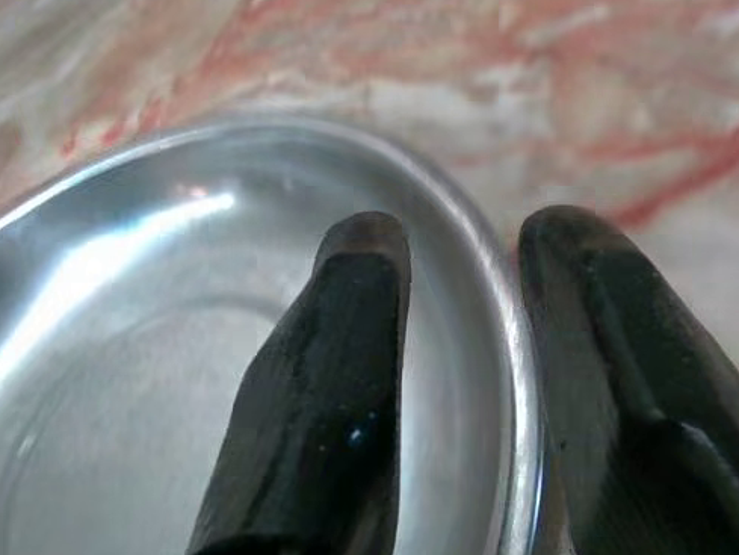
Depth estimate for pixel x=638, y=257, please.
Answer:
8.1 cm
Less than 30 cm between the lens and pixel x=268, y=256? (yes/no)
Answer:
yes
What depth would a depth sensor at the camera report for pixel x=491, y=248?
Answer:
13.4 cm
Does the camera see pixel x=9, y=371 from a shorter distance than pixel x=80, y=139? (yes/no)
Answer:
yes
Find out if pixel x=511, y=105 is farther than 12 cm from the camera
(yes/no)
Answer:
yes
